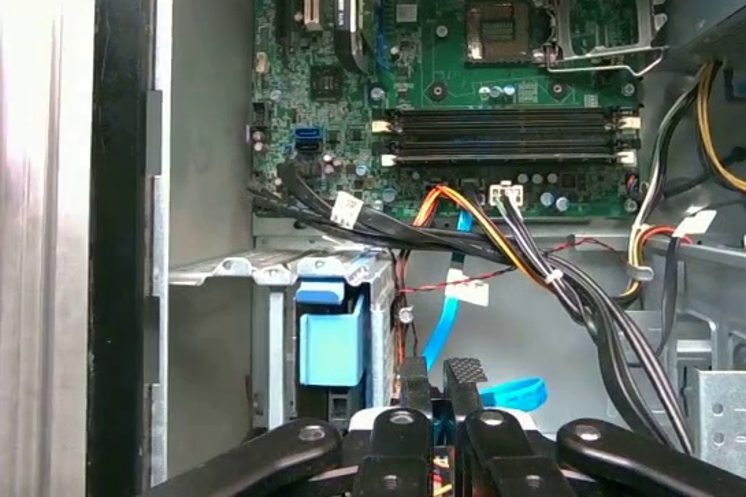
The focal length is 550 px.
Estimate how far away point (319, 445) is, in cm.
10.1
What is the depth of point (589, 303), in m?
0.275
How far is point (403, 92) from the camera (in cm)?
34.5
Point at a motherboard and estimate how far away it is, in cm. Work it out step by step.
Position in the image: (455, 0)
Opposite edges: (256, 29), (654, 29)
Size in pixels = 654 - 256 = 398 px
Physical size ≈ 24.6 cm
Distance = focal length · physical size / size in pixels = 550 · 24.6 / 398 = 34.0 cm
